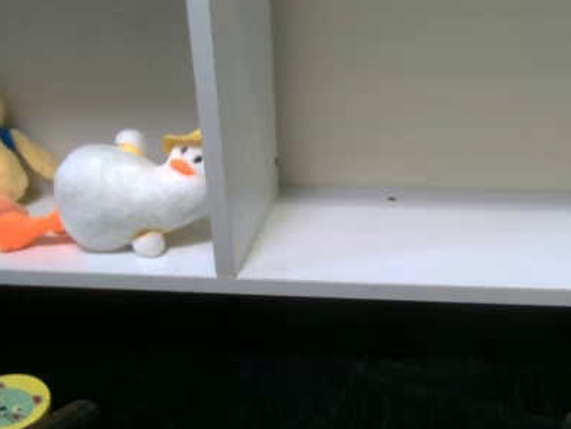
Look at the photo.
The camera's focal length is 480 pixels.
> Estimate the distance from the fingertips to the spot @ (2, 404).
12.0 inches
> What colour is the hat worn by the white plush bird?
Yellow.
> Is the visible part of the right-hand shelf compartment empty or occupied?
It is empty.
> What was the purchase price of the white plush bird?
The photo cannot show that.
